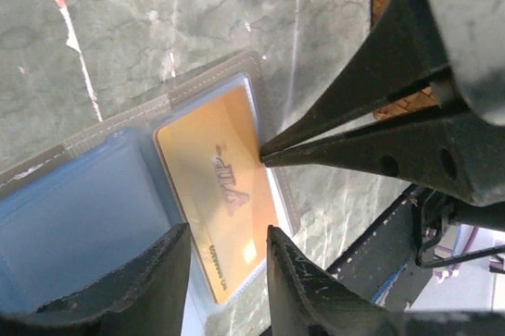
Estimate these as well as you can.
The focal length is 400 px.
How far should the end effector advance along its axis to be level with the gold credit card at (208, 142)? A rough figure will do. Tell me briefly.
Looks like 42 mm.

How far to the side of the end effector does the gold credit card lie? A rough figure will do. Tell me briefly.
Approximately 9 mm left.

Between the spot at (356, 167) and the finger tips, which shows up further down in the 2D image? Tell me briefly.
The finger tips are further down in the 2D image.

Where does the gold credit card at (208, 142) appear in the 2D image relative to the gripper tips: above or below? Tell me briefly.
In the 2D image, the gold credit card at (208, 142) is above the gripper tips.

